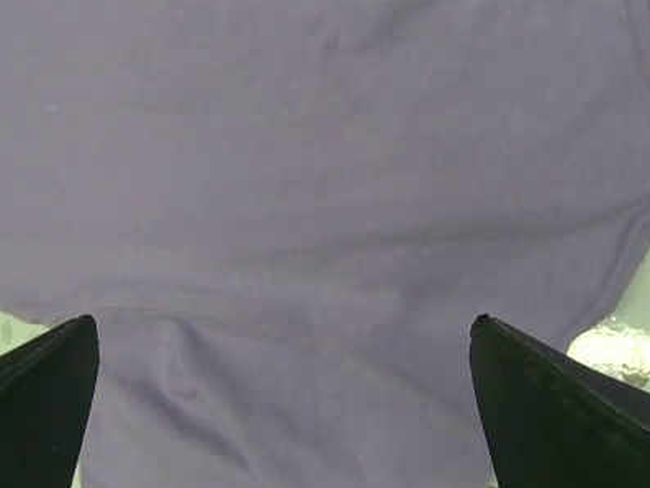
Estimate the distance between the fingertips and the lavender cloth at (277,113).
0.139 m
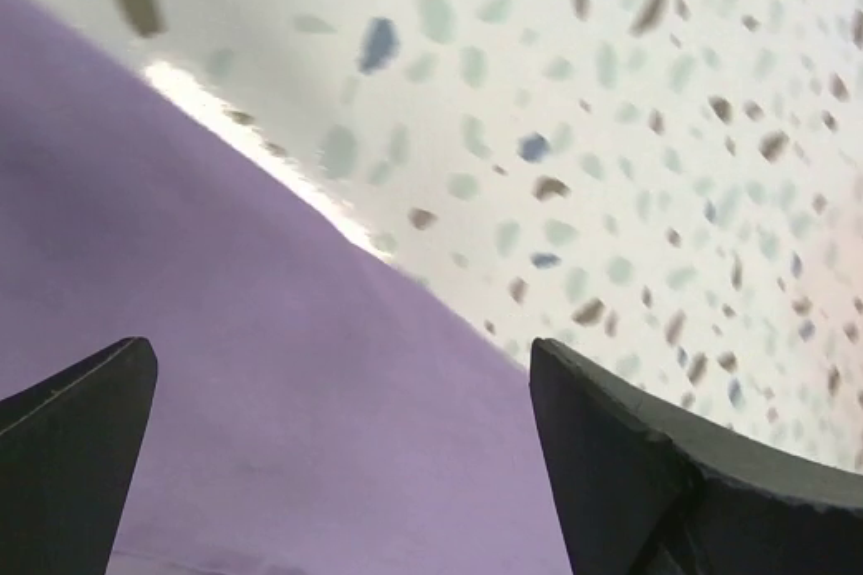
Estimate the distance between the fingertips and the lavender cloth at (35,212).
0.110 m
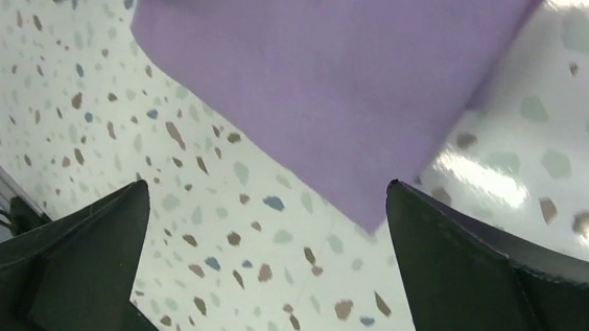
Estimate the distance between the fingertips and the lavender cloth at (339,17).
0.151 m
